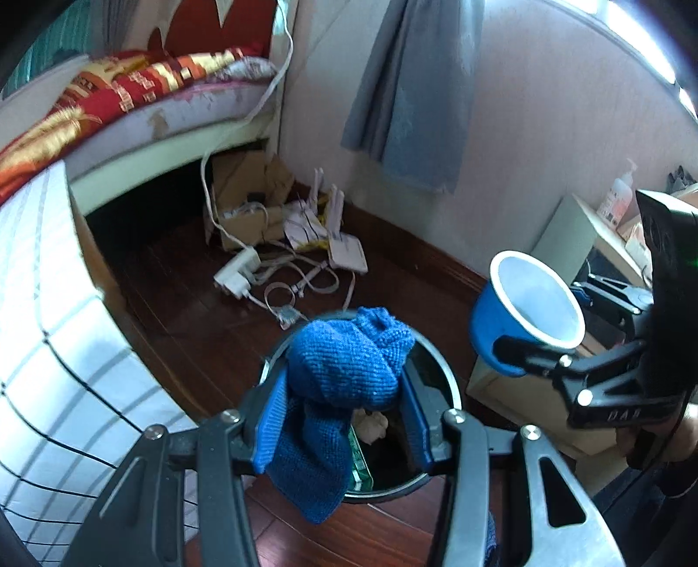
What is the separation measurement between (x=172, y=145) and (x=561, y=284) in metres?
0.820

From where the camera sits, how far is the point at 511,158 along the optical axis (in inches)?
19.84

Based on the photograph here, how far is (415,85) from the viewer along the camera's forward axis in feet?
1.306

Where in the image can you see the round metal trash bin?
(441, 380)

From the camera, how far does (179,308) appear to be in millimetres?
592

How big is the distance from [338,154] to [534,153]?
1.962 feet

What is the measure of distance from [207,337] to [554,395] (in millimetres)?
772

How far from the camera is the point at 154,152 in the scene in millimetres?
484

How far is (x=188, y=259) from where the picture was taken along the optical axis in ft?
2.315

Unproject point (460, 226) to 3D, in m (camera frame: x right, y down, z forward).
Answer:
(0.346, -0.206, 0.705)

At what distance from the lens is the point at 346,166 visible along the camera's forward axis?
0.801m

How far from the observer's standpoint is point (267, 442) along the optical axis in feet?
0.236

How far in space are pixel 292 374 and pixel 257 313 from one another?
551mm

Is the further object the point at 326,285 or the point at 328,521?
the point at 326,285

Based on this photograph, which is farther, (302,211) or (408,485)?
(302,211)

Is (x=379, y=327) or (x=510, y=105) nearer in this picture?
(x=379, y=327)

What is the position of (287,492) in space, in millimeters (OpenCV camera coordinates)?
(-28, 101, 108)

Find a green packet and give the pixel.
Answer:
(360,458)

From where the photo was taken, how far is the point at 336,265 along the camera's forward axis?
2.344ft

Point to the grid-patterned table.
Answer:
(53, 349)

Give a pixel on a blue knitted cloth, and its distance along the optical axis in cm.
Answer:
[345, 367], 9.7 cm
